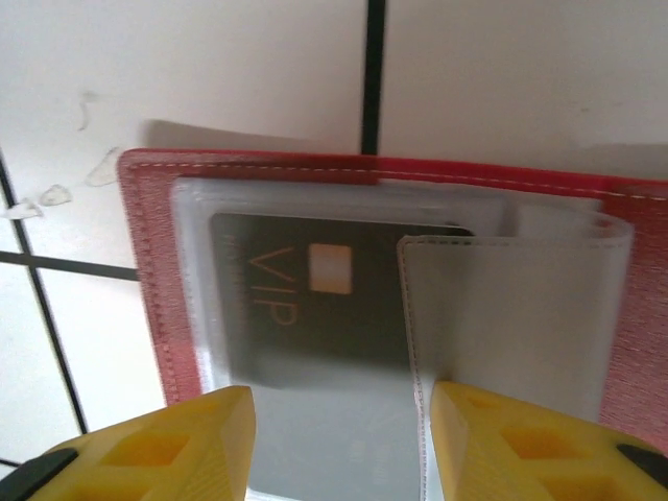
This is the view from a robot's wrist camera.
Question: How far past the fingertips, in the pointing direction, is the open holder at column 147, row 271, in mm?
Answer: about 22 mm

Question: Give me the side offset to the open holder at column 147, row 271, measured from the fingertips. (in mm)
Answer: 48 mm left

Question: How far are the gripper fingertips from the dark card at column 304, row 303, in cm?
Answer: about 2.6 cm

